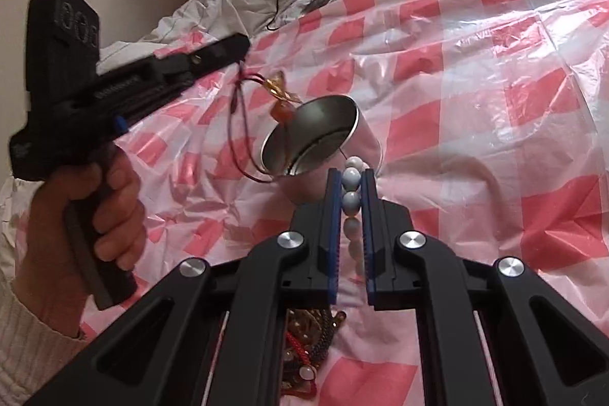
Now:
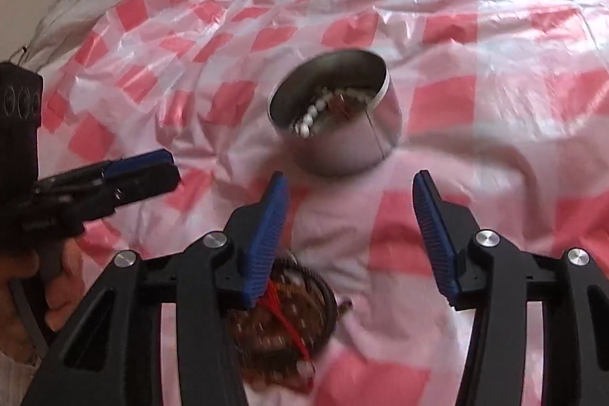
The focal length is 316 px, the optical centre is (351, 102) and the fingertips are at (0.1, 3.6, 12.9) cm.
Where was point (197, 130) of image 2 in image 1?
[207, 185]
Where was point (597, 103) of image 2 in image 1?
[554, 102]
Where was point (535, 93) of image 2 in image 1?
[495, 106]
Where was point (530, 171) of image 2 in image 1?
[491, 177]
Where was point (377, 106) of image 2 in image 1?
[349, 140]
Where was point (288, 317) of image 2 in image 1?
[292, 332]
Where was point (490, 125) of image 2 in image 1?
[453, 143]
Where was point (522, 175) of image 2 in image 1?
[485, 182]
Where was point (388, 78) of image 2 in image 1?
[358, 115]
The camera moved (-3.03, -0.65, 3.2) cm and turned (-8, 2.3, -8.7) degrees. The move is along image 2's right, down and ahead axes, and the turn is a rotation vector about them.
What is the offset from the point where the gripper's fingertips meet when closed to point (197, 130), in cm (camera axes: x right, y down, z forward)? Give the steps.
Same point in image 1: (207, 185)
Lens distortion: too large to triangulate
Depth: about 32.2 cm
Right of the camera: about -17.2 cm
Down from the camera: about 3.1 cm
Offset = (right, down, depth) - fingertips = (-17.2, 3.1, 32.2) - (0.1, 3.6, 12.9) = (-17.3, -0.5, 19.3) cm
Between the fingers? no
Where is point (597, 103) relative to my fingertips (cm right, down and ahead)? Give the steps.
Same point in image 1: (554, 102)
Lens distortion: too large to triangulate
Depth: about 17.2 cm
Right of the camera: about 17.3 cm
Down from the camera: about 0.0 cm
Offset = (right, down, depth) - fingertips = (17.3, 0.0, 17.2) - (0.1, 3.6, 12.9) = (17.2, -3.6, 4.3) cm
Between the fingers? no
